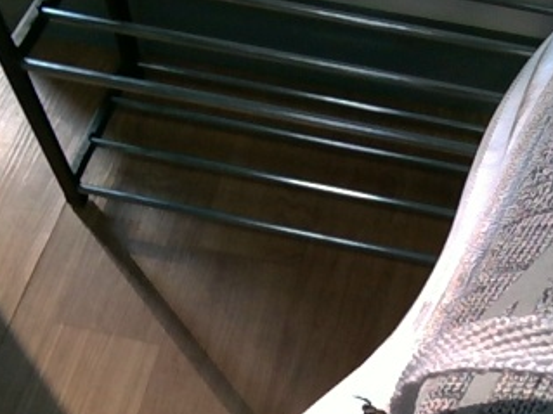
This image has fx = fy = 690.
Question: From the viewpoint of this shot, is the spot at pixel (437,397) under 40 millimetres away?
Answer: no

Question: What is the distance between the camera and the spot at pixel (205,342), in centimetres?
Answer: approx. 63.9 centimetres

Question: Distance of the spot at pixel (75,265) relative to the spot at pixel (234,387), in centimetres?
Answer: approx. 20.4 centimetres

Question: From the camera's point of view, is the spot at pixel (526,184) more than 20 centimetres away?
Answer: no

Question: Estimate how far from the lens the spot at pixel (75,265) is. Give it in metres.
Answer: approx. 0.691 metres

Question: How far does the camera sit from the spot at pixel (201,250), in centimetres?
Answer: approx. 69.8 centimetres

